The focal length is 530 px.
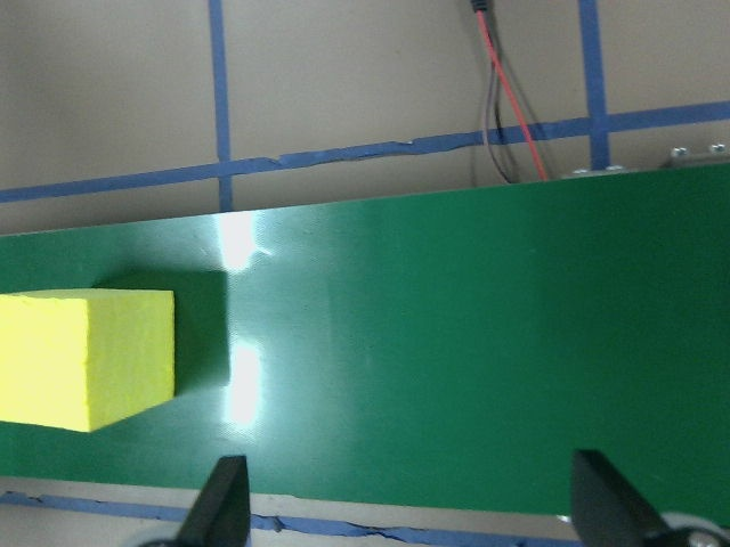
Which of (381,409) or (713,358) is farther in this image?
(381,409)

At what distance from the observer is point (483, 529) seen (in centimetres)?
31.4

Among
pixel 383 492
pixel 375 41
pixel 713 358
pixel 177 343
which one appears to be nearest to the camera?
pixel 713 358

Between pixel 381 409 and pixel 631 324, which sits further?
pixel 381 409

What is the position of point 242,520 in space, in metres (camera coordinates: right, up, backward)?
(-0.033, -0.065, -0.138)

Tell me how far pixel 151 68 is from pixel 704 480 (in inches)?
16.15

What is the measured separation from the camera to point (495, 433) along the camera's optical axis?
241 mm

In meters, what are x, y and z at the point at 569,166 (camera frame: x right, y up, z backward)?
(0.113, 0.060, -0.299)

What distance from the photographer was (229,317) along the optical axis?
0.281m

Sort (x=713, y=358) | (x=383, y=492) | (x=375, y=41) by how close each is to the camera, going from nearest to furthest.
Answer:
(x=713, y=358)
(x=383, y=492)
(x=375, y=41)

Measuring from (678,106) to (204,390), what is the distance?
0.298 m

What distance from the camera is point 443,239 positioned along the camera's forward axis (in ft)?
0.813

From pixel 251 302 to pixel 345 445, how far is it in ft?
0.287

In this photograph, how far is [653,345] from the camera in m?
0.223

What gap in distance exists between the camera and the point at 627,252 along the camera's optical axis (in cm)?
22.5

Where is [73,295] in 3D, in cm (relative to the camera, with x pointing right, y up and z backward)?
(-14.6, -1.1, -26.0)

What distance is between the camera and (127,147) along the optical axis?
38.6 cm

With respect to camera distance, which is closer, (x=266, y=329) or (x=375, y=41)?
(x=266, y=329)

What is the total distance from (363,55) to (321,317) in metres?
0.175

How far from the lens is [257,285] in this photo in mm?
277

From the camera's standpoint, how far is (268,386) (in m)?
0.275

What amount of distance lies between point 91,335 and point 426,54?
244mm

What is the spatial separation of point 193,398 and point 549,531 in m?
0.216
